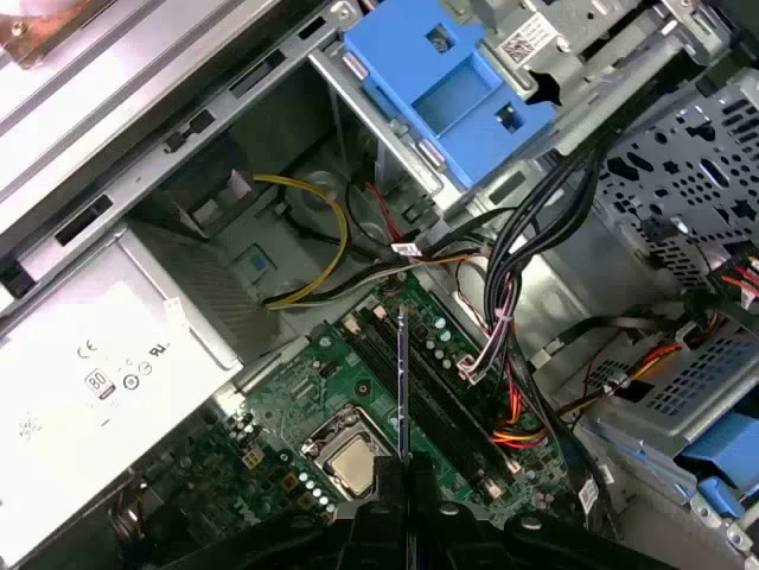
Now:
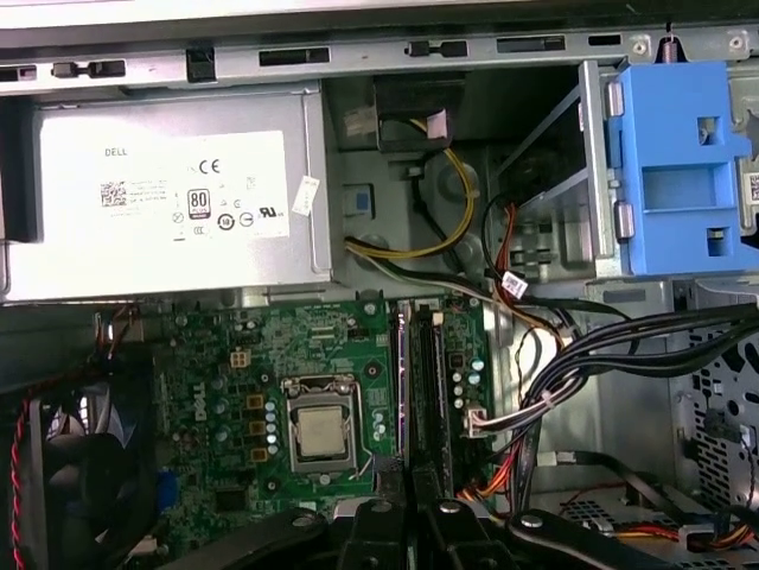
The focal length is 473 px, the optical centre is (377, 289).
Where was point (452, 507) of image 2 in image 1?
on the gripper
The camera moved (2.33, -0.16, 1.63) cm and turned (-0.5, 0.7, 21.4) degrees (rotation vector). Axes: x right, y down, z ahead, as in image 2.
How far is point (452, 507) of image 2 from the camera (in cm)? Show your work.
Same point in image 1: it moves with the camera, so can't triangulate
Depth ≈ 11.1 cm
